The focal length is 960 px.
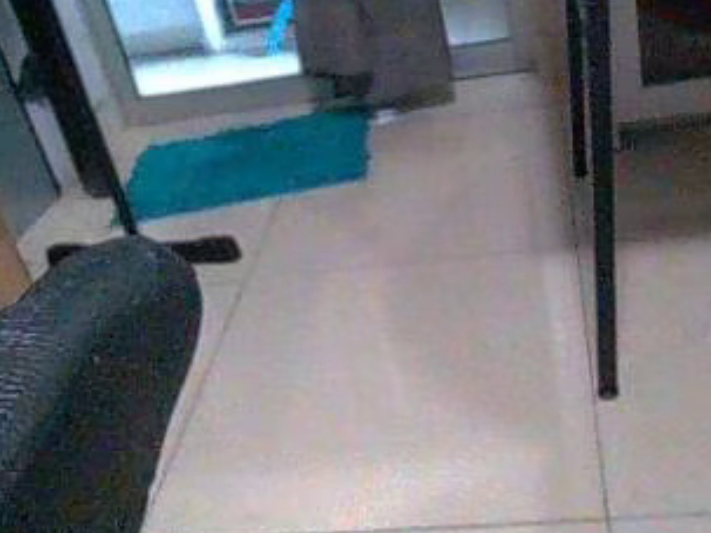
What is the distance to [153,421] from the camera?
0.087 m

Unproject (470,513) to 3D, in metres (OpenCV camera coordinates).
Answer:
(0.128, 0.270, 1.049)

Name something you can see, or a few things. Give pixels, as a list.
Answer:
- teal mat (249,160)

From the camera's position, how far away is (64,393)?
7.1 centimetres

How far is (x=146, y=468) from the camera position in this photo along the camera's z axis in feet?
0.300

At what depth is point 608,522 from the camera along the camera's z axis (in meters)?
0.998

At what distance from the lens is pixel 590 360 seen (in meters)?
1.198

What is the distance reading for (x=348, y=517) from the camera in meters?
1.082

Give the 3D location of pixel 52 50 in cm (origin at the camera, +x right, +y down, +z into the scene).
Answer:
(-52.3, -37.5, 168.2)

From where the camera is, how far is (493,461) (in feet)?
3.609

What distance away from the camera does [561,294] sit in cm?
131.3
